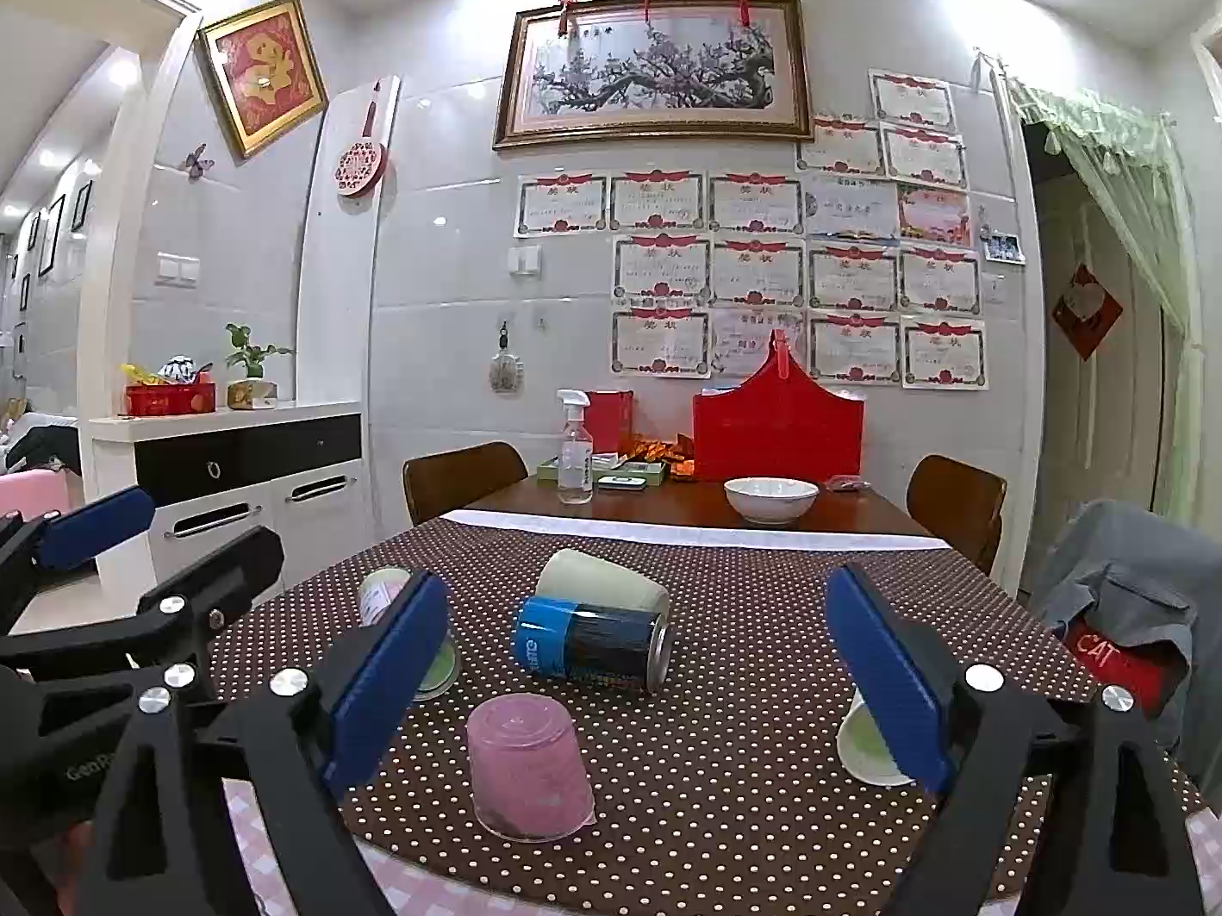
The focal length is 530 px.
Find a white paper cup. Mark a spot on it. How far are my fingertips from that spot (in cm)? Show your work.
Where the fingertips would meet: pixel (640, 573), depth ≈ 12.9 cm
White paper cup: pixel (573, 577), depth ≈ 45.7 cm
Forward = object depth − fingertip depth = 45.7 − 12.9 = 32.8 cm
Right of the fingertips ≈ -5.6 cm
Down from the fingertips ≈ 9.7 cm
Distance = √(forward² + right² + down²) = √(32.8² + (-5.6)² + 9.7²) = 34.7 cm
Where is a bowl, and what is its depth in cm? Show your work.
Pixel: (764, 499)
Edges: (729, 501), (813, 501)
Span in pixels = 813 − 729 = 84 px
True span ≈ 14.5 cm
Depth = focal length × true span / span in pixels = 530 × 14.5 / 84 = 91.5 cm
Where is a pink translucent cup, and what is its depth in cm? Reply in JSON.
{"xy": [530, 787], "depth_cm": 22.0}
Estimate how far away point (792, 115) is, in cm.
133.9
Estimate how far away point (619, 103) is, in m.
1.420
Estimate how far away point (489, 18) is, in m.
1.462
